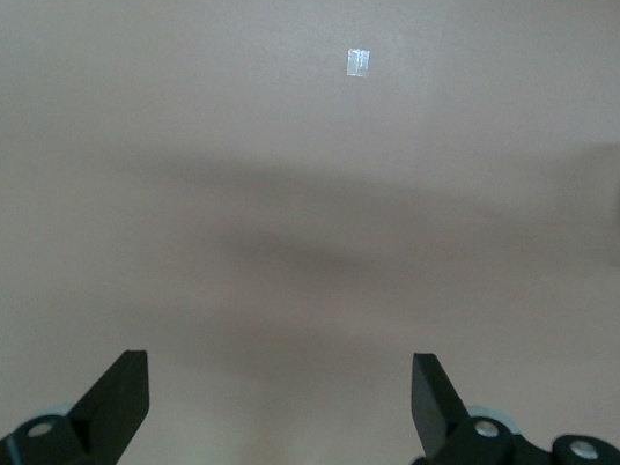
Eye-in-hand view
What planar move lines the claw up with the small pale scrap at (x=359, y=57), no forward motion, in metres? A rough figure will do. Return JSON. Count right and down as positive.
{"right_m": 0.07, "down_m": -0.19}

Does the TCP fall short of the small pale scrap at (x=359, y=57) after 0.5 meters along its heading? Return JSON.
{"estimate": false}

